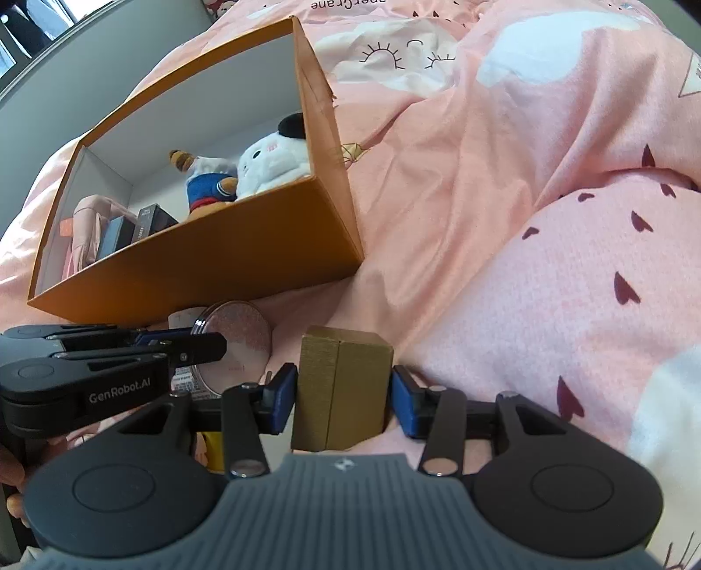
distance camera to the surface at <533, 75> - 15.7 centimetres
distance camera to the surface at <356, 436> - 12.5 centimetres
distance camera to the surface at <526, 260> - 11.8 centimetres
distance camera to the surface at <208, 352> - 18.1 centimetres
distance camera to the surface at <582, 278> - 9.5 centimetres
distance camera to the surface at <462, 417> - 7.7 centimetres
